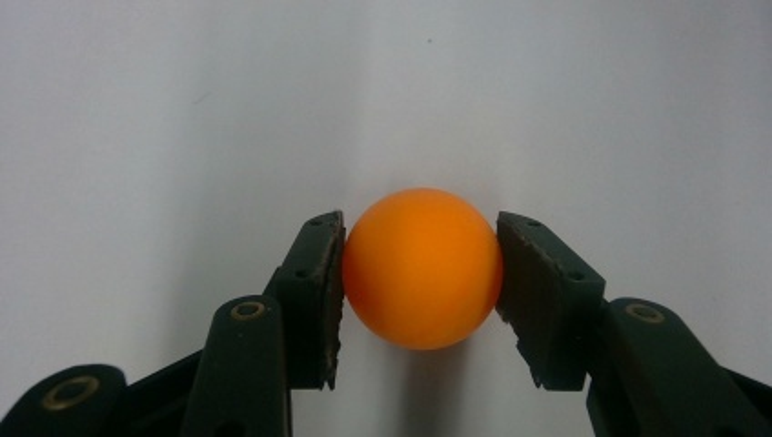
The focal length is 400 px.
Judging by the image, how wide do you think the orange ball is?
33 mm
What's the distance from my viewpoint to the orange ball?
74 mm
